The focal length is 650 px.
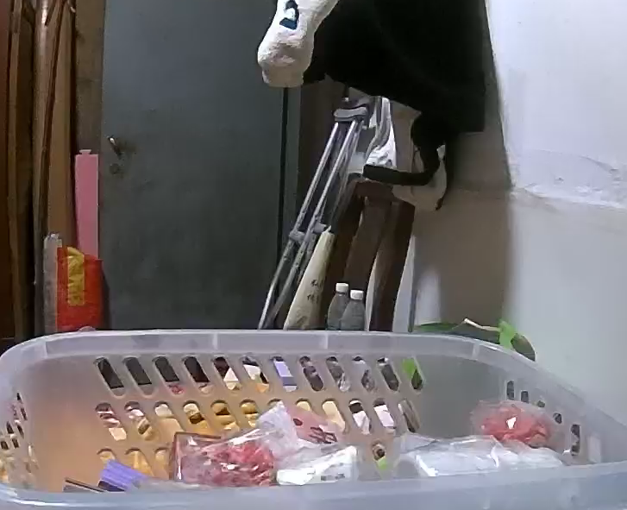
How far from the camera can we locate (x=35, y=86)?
2364 millimetres

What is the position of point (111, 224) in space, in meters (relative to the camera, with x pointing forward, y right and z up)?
(2.530, -0.808, 0.142)

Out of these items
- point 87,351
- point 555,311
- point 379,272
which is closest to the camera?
point 87,351

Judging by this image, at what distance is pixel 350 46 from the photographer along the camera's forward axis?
3.909ft

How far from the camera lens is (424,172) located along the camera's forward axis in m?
1.381

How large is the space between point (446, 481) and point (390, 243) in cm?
144.1

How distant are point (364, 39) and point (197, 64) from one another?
60.19 inches

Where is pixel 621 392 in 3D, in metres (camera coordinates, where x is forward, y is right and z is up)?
(0.942, 0.502, -0.196)

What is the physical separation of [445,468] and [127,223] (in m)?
2.470

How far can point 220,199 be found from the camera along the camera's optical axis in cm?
268.6

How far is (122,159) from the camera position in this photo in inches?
99.00

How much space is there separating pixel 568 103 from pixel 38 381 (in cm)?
105.1

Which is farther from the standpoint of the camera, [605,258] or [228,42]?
[228,42]

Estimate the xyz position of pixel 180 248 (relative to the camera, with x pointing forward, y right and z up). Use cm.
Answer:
(264.1, -54.6, 3.6)

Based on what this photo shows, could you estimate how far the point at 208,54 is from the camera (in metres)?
2.571

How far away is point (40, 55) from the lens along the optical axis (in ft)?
7.793

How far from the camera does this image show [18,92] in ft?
7.040

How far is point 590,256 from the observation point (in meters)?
1.036

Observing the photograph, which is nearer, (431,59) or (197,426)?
(197,426)

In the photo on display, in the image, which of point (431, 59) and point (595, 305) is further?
point (431, 59)

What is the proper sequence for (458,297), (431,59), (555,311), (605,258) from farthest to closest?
1. (458,297)
2. (431,59)
3. (555,311)
4. (605,258)

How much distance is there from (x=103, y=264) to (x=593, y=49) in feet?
6.759

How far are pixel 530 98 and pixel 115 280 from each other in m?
1.877
